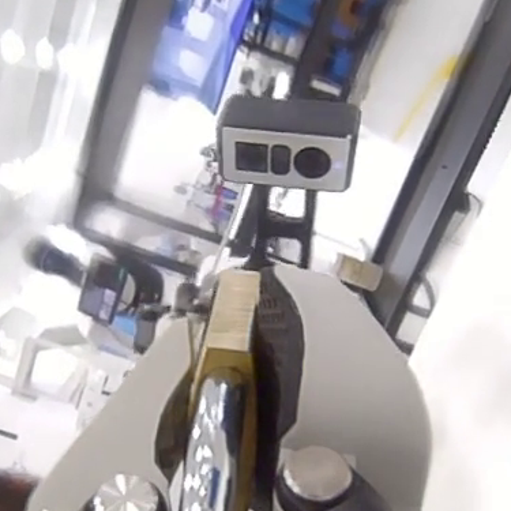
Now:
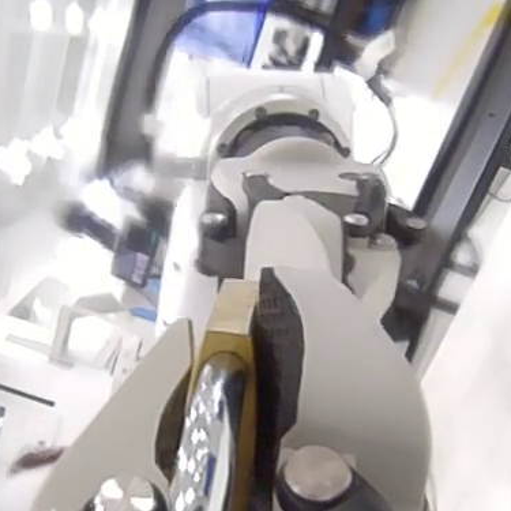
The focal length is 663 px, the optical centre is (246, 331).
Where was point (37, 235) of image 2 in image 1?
[3, 267]
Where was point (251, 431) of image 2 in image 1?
moved
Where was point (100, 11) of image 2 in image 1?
[70, 47]
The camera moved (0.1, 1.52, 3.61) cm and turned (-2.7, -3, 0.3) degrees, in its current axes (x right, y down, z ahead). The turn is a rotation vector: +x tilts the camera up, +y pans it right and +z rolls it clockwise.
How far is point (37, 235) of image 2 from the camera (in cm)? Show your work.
In image 1: (3, 267)
Lens distortion: small
Without the rotation = (3, 267) rotated by (2.7, 3, -0.3) degrees = (40, 238)
Parallax in x = 40 − 37 = 3 px, too small to triangulate
Estimated depth ≈ 612.3 cm
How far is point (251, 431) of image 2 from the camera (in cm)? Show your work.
In image 1: it moved, so can't triangulate
Estimated depth ≈ 11.2 cm
